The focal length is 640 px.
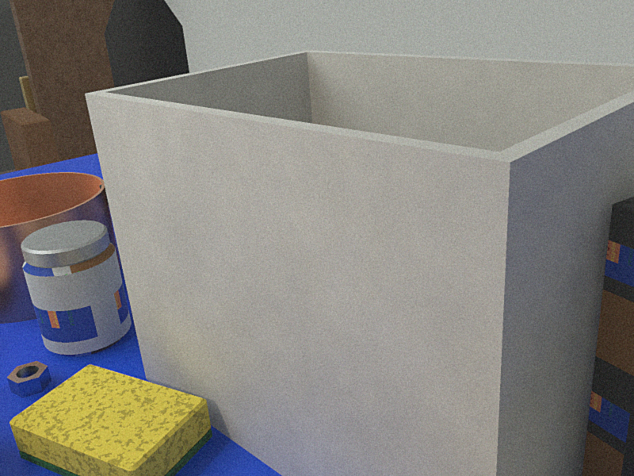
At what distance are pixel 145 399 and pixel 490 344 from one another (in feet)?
0.859

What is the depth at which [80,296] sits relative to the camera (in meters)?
0.507

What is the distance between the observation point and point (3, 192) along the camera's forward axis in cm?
70.1

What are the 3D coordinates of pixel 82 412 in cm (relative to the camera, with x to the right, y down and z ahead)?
(-15.1, 11.2, 41.2)

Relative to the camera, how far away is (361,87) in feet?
1.621

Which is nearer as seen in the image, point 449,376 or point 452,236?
point 452,236

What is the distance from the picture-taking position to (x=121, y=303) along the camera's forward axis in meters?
0.542

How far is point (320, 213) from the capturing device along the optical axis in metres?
0.283

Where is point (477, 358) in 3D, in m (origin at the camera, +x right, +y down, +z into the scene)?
(0.062, 0.047, 0.246)

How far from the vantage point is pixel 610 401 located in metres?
0.305

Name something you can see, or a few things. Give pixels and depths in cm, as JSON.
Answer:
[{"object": "jar", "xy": [75, 287], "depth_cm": 50.3}, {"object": "nut", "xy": [29, 379], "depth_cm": 48.2}, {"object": "sponge", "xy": [112, 427], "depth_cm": 39.5}]

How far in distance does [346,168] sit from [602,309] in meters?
0.139

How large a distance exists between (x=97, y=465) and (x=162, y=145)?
192 millimetres

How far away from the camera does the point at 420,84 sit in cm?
45.4

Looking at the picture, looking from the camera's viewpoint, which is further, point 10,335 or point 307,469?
point 10,335

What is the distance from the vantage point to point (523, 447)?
0.274 metres

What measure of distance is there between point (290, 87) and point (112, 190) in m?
0.174

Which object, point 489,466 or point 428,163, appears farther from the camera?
point 489,466
